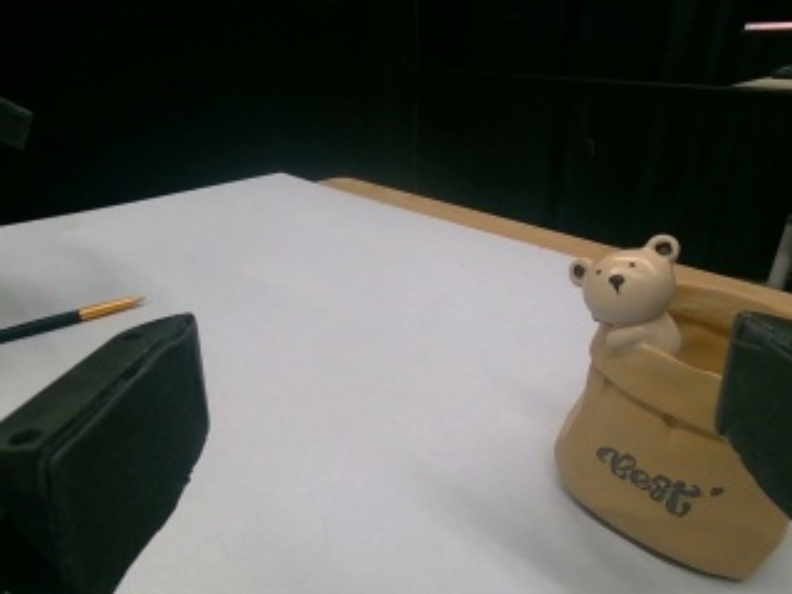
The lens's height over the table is 169 millimeters.
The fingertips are 113 millimeters off the table.
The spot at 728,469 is 50 millimeters above the table.
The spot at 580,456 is 27 millimeters above the table.
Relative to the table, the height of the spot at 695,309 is 72 millimeters.
